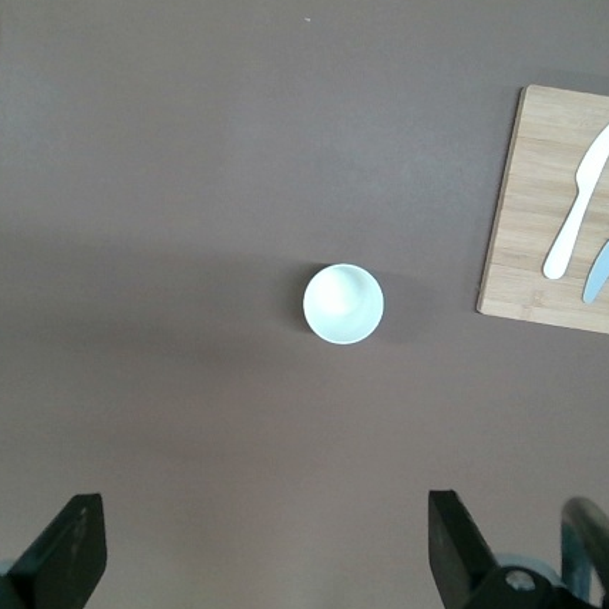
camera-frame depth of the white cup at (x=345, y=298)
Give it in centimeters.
58.9 cm
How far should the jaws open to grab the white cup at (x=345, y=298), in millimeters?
79 mm
